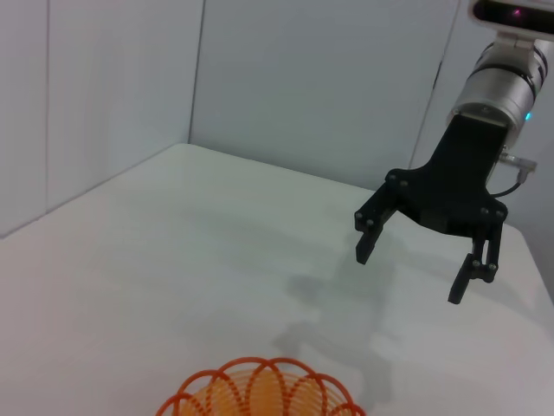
The surface at (x=88, y=268) is at a depth of 52.6 cm.
The surface at (x=152, y=393) is at a depth of 39.4 cm.
The surface at (x=346, y=394) is at a depth of 36.7 cm.
The surface at (x=283, y=91) is at a depth of 88.4 cm.
The surface at (x=548, y=248) is at a depth of 89.2 cm.
The surface at (x=316, y=160) is at a depth of 91.8 cm.
The straight-line distance between the surface at (x=88, y=268) and the surface at (x=316, y=160) is 49.1 cm.
The vector from the surface at (x=548, y=248) to the surface at (x=152, y=393) has a length of 74.6 cm.
